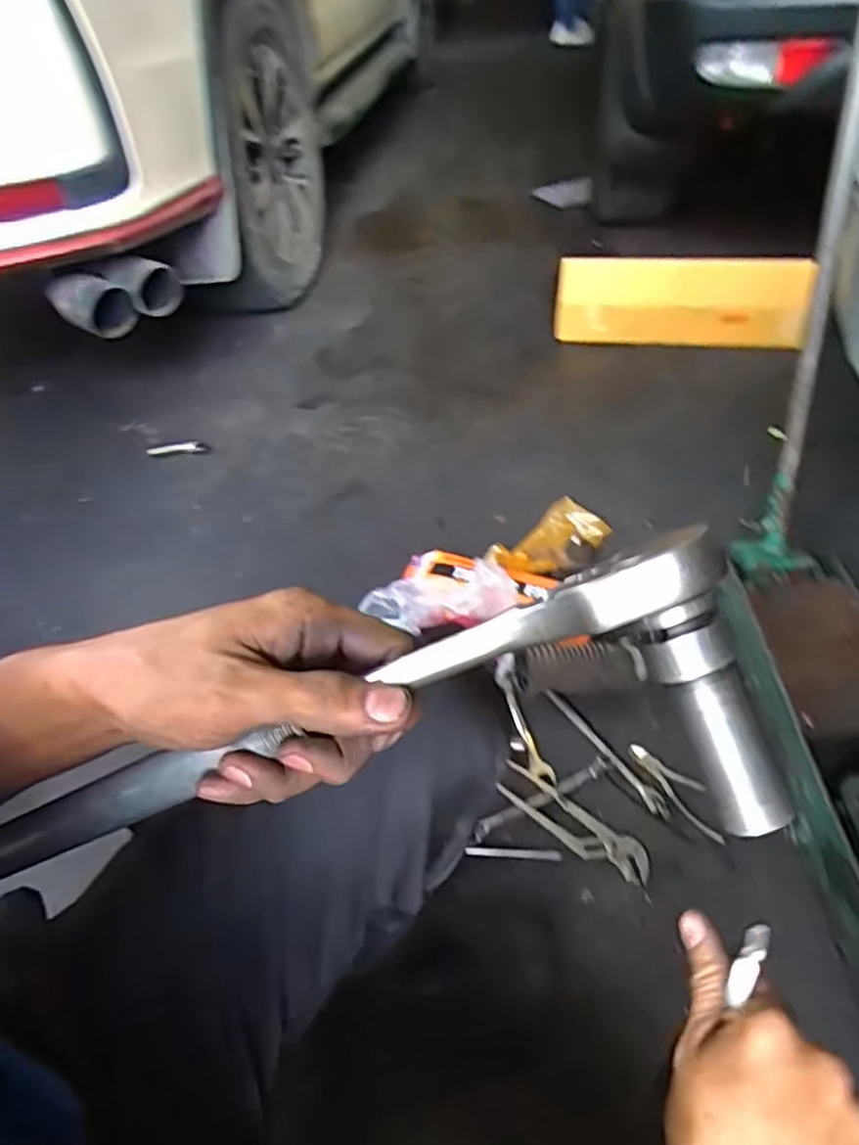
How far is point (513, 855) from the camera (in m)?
0.85
